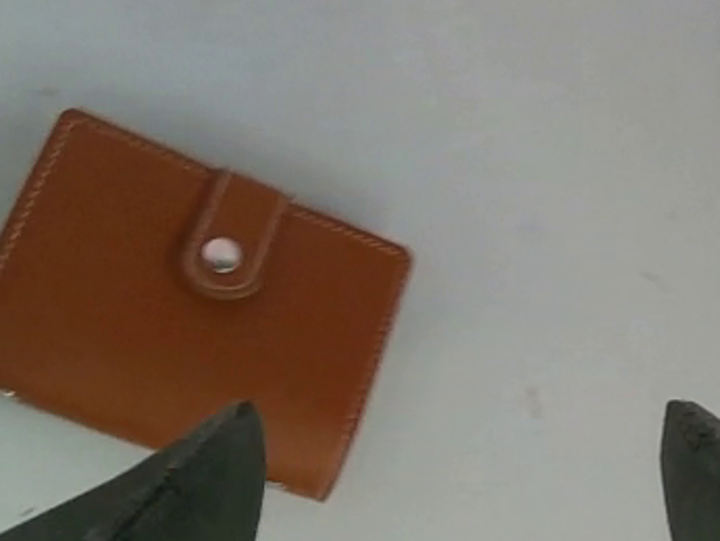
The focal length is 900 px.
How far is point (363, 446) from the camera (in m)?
0.275
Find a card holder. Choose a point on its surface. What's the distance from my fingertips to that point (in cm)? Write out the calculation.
Where the fingertips would meet: at (461, 424), depth ≈ 14.9 cm
Card holder: at (182, 294), depth ≈ 24.1 cm
Ahead = object depth − fingertip depth = 24.1 − 14.9 = 9.2 cm
Right of the fingertips ≈ -7.6 cm
Down from the fingertips ≈ -2.4 cm
Distance = √(ahead² + right² + down²) = √(9.2² + (-7.6)² + (-2.4)²) = 12.2 cm
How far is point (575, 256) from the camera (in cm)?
31.6
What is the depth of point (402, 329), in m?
0.286
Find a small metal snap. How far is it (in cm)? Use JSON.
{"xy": [223, 252], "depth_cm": 24.3}
